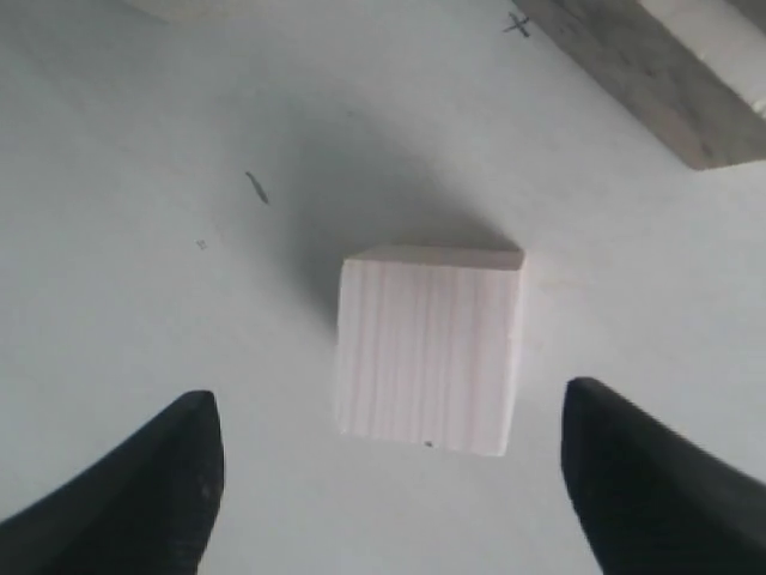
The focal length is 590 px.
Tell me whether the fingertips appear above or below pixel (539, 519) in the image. The fingertips appear above pixel (539, 519) in the image.
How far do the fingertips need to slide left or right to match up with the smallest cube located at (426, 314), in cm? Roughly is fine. The horizontal offset in the image from the tool tip to the smallest cube located at (426, 314) is 1 centimetre to the right.
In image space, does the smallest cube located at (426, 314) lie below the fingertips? No.
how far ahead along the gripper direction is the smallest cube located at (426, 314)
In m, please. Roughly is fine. For the fingertips to be even with the smallest cube located at (426, 314), the arm must advance 0.04 metres.
